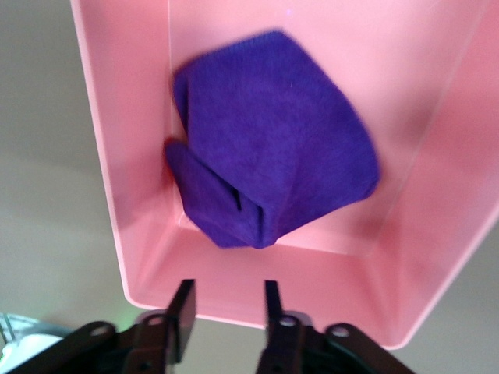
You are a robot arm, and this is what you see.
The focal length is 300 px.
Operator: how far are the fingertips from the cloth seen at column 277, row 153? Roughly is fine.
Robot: The fingertips are 12 cm from the cloth seen at column 277, row 153.
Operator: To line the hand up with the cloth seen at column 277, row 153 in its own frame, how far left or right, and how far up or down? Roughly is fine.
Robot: In gripper coordinates, pointing the fingers straight at the cloth seen at column 277, row 153 calls for a shift of 3 cm right and 8 cm up.
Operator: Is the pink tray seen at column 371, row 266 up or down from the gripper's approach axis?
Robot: To aim directly at the pink tray seen at column 371, row 266, the end effector must shift, in its own frame, down.
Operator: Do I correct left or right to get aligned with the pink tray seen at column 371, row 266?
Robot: Confirmed: right.
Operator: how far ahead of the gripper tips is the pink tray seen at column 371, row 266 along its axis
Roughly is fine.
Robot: About 16 cm along the axis.
